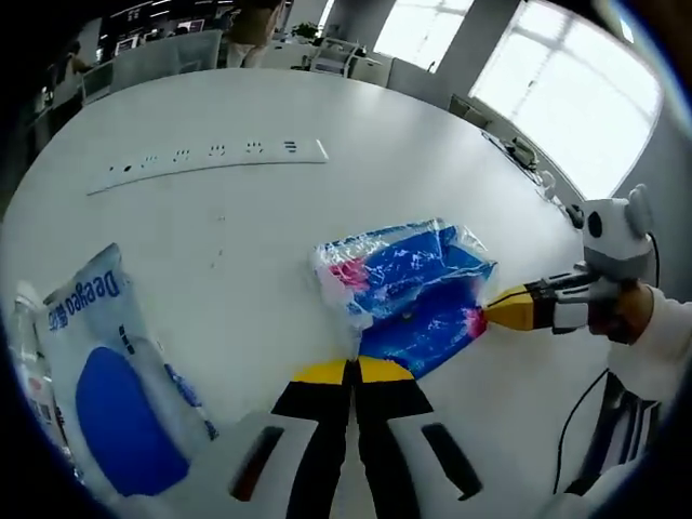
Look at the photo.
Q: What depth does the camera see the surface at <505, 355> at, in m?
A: 0.160 metres
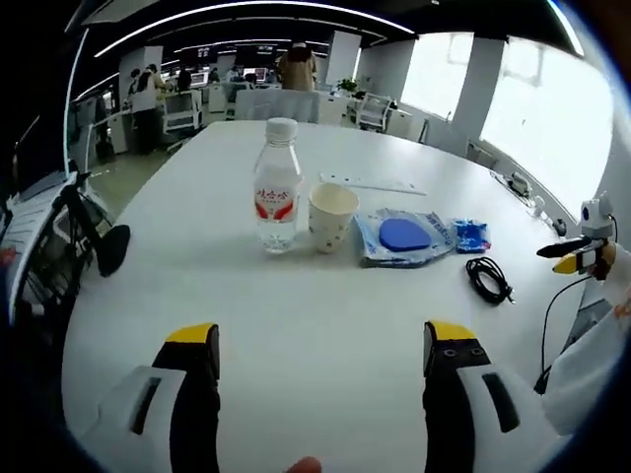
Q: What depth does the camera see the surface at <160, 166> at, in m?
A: 1.879 metres
